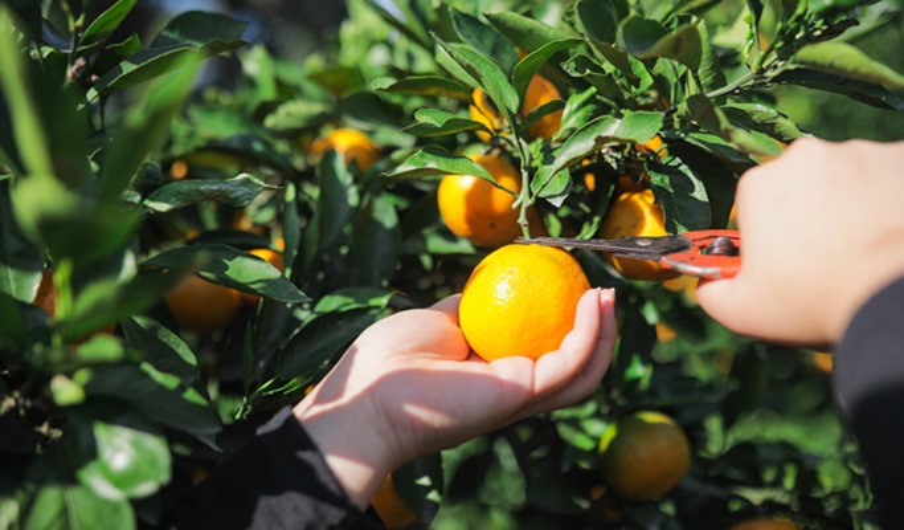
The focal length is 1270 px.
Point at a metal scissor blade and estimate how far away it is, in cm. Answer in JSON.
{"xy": [622, 245], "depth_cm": 63.4}
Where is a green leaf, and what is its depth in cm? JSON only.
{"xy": [232, 270], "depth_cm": 64.9}
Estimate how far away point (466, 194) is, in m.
0.718
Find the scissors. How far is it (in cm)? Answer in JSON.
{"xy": [671, 249], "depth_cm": 62.0}
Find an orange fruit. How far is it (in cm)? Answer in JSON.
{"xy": [520, 301], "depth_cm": 63.5}
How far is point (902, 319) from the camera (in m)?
0.526
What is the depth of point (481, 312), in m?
0.648
